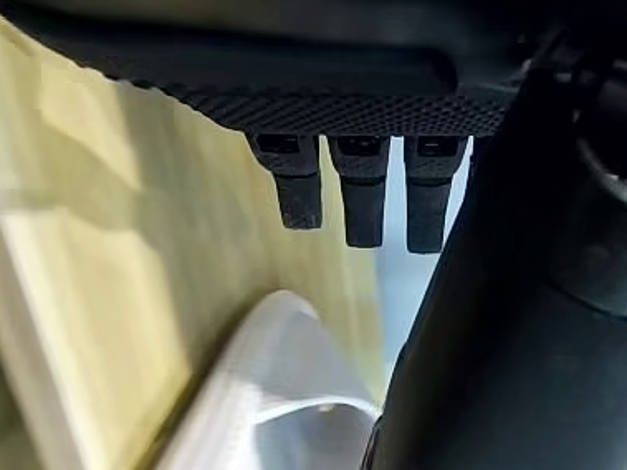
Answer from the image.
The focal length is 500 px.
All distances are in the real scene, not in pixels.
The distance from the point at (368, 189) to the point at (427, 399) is 9.2 cm.
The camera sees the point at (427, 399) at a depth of 7.0 cm.
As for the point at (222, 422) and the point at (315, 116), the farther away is the point at (222, 422).
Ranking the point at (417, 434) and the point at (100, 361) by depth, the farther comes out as the point at (100, 361).
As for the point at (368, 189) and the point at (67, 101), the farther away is the point at (67, 101).
